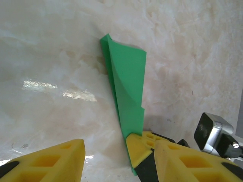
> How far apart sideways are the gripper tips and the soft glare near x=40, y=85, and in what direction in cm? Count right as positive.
-7.9
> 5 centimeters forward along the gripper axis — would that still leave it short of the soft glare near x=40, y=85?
Yes
